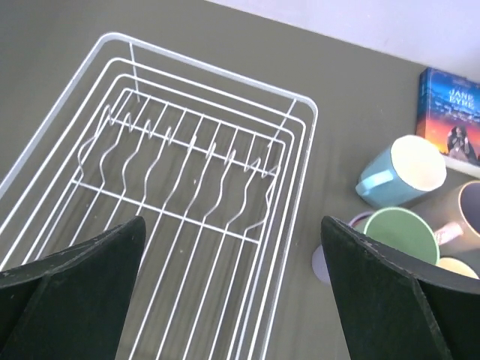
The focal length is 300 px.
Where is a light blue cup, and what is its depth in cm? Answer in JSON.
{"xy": [409, 169], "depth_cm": 39.2}
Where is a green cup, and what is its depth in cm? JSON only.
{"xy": [397, 228], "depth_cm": 32.1}
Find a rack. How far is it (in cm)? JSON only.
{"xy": [174, 149], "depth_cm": 46.0}
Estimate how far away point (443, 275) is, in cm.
7.9
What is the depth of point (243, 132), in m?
0.491
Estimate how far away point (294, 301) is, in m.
0.408
